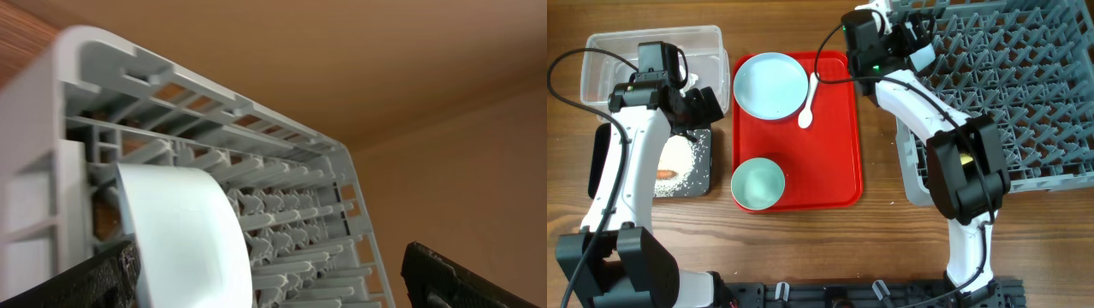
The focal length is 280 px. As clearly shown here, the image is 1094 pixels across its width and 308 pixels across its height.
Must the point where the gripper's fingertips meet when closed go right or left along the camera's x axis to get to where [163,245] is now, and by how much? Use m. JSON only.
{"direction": "left", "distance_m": 0.043}

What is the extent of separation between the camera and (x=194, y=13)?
0.245 m

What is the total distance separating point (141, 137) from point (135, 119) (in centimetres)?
1.6

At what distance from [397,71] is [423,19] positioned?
9.9cm

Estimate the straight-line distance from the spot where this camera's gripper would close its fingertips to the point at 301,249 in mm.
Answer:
359

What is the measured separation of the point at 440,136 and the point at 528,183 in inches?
6.98

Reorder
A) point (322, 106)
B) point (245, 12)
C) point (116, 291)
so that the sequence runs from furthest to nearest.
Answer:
point (322, 106), point (245, 12), point (116, 291)

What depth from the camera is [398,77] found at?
41.8 centimetres

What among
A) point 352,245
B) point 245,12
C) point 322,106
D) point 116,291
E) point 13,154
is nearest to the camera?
point 116,291

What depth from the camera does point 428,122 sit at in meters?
0.629

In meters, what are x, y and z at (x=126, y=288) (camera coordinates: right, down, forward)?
(-0.046, 0.043, 0.086)

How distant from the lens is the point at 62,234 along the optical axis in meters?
0.106

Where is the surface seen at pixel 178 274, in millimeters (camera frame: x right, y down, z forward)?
(-36, 48, 109)

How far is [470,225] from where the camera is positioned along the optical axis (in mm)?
569

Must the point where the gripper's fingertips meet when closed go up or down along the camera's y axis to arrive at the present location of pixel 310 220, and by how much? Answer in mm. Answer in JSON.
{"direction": "down", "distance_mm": 84}

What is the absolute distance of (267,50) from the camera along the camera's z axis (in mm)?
306

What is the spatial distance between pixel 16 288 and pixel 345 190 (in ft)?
1.606

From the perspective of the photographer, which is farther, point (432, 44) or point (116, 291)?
point (432, 44)

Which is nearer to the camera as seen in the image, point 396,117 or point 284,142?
point 284,142

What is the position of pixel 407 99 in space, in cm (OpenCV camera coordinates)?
(24.8, -9.7, 50.1)

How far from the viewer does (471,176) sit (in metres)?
0.584

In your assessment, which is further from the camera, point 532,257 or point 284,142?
point 532,257

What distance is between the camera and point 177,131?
0.898 feet

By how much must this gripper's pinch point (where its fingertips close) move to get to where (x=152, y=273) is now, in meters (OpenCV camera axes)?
(-0.044, 0.010, 0.008)

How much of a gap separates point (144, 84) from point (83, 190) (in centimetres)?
9.4

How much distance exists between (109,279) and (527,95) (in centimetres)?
76.3

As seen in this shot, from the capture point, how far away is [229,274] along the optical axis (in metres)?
0.121
